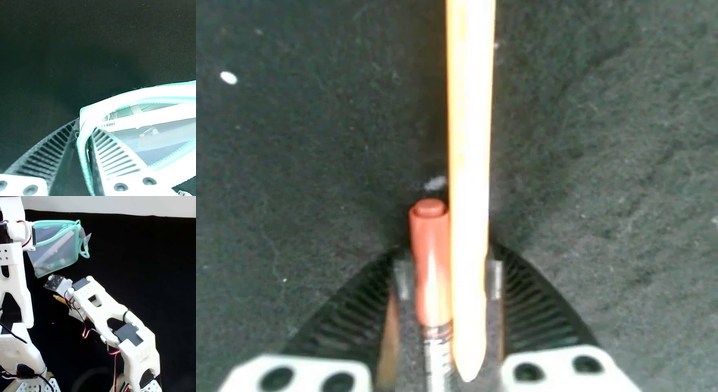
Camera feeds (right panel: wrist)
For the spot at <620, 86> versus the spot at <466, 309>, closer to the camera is the spot at <620, 86>.
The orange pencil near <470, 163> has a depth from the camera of 10.5cm.
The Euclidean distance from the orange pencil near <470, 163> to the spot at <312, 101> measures 4.6cm.
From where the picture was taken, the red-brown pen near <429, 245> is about 11.7cm away.
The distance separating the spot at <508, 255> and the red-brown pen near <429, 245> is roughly 2.7cm.
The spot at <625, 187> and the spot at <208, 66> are 12.2cm apart.
